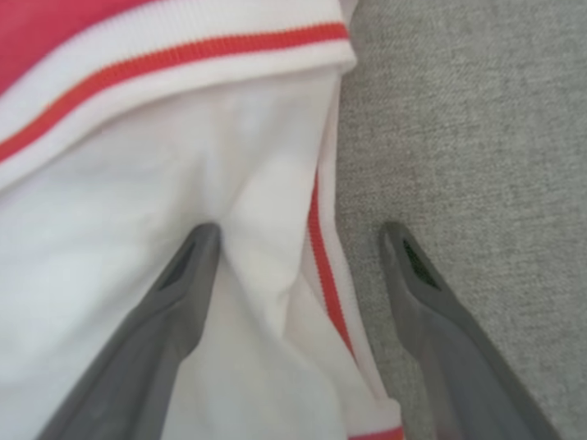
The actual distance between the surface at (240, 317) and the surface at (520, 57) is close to 9.1 cm.
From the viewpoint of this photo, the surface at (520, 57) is 9.2 cm away.
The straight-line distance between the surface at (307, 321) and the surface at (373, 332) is 1.6 cm.
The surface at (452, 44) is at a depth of 9.4 cm.
